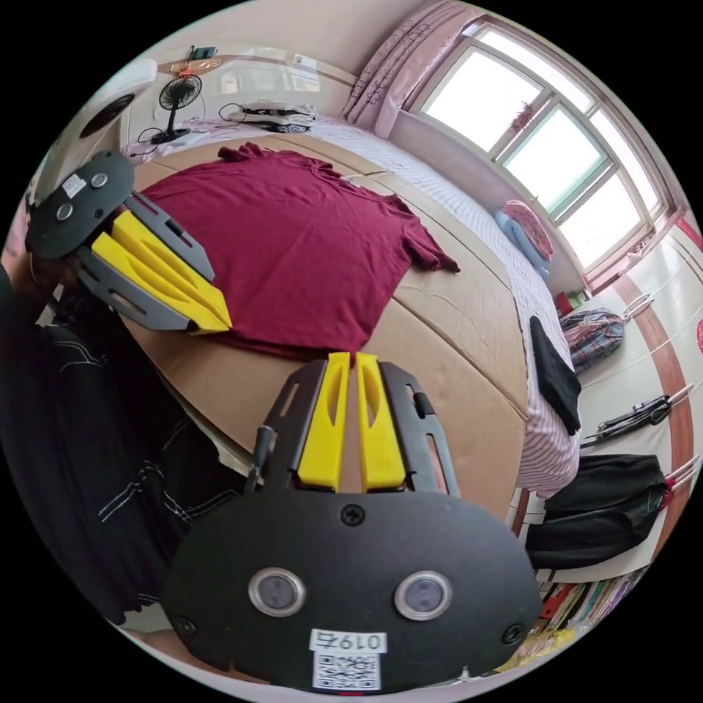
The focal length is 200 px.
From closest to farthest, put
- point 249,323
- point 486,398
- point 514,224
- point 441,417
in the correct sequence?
point 249,323 → point 441,417 → point 486,398 → point 514,224

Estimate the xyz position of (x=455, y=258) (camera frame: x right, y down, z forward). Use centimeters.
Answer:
(28.1, -26.2, 48.9)

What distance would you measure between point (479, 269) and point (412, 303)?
1.382ft

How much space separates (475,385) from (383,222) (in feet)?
1.25

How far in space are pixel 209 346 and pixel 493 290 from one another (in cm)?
69.6

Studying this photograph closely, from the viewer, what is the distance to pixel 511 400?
32.9 centimetres

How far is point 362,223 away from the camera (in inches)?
14.16

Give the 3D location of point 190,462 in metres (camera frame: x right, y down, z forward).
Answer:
(-0.156, 0.103, 0.143)

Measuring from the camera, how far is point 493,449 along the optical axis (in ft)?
0.87

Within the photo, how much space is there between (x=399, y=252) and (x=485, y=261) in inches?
19.61

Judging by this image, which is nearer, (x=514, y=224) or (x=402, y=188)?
(x=402, y=188)

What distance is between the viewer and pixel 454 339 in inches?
12.64

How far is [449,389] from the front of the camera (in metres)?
0.27

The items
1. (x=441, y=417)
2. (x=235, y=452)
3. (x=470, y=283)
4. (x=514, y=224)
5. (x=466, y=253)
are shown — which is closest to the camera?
(x=235, y=452)

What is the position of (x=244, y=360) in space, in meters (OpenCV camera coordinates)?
(-0.108, 0.006, 0.189)

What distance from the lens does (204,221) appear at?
225mm

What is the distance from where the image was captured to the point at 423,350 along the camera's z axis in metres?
0.28

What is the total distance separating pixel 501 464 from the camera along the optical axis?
0.26 metres

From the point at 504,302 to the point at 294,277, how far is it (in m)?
0.62

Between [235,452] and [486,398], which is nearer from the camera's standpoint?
[235,452]

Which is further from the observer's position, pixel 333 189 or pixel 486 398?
pixel 333 189

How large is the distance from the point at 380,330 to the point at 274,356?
0.14m

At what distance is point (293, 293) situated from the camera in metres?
0.23
